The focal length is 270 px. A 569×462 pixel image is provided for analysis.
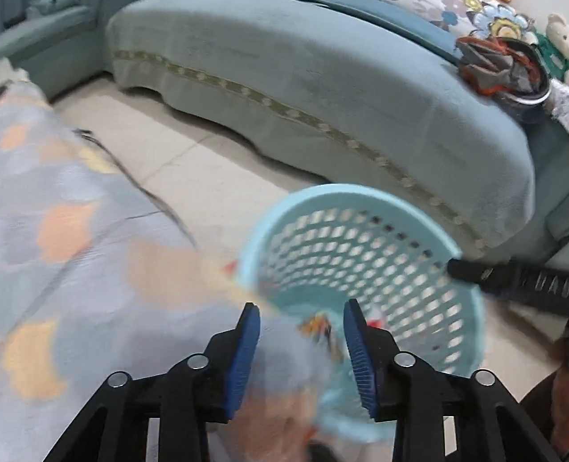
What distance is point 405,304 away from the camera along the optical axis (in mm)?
359

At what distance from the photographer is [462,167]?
19.42 inches

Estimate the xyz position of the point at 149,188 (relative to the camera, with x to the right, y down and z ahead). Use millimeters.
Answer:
(-362, -116, 664)

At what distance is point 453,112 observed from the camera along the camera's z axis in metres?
0.44

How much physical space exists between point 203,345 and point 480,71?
734 mm

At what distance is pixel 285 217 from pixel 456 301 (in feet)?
0.75

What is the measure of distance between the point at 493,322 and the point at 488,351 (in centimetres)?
10.2

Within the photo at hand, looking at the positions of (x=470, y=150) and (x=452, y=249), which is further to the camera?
(x=470, y=150)

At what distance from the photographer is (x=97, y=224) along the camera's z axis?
5.42 inches

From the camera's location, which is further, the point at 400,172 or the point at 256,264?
the point at 400,172

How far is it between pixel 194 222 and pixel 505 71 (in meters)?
0.84

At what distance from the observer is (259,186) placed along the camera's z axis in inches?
29.06

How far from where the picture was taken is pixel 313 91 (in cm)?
57.6

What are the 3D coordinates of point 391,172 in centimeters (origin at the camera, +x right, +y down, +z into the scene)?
(25.4, -14.3, 61.2)

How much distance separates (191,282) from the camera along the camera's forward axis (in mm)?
135

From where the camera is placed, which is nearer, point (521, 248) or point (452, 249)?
point (452, 249)

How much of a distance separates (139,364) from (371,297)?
376 millimetres

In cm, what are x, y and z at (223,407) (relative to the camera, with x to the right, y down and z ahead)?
(-1.7, 4.7, 6.2)

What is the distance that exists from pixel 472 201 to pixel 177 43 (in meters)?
0.93

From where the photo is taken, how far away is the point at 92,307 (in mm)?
110

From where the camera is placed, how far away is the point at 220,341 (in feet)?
0.29

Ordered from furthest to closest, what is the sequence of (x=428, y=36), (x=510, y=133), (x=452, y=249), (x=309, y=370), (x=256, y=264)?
1. (x=428, y=36)
2. (x=510, y=133)
3. (x=452, y=249)
4. (x=256, y=264)
5. (x=309, y=370)

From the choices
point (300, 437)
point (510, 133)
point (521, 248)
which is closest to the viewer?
point (300, 437)
